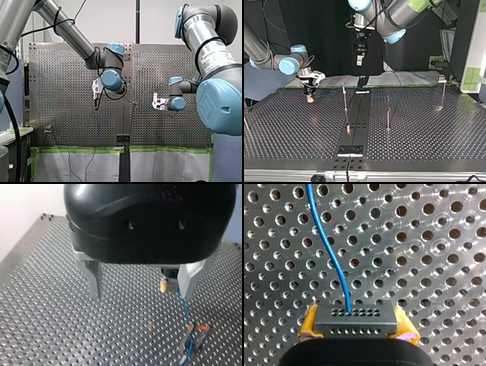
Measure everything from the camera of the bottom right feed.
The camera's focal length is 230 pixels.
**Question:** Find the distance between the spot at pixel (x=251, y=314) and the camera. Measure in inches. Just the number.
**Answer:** 9.1

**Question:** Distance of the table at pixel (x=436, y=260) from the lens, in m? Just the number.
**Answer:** 0.192

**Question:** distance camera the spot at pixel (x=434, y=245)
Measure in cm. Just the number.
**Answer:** 18.7

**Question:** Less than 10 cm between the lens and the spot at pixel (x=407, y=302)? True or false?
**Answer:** false

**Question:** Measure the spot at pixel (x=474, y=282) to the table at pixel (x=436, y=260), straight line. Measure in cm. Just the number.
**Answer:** 3.8

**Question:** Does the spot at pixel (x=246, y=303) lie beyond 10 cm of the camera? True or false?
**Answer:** true

